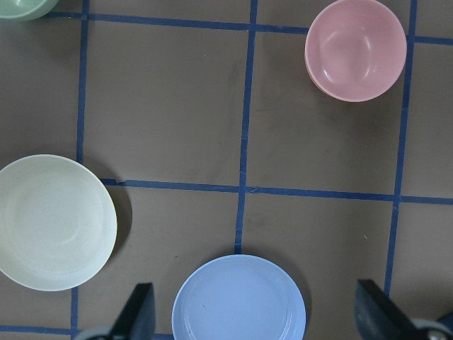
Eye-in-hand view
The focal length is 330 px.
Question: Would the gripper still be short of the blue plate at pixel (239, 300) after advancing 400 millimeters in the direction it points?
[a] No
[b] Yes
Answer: a

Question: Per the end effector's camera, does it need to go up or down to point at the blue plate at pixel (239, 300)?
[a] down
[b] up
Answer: a

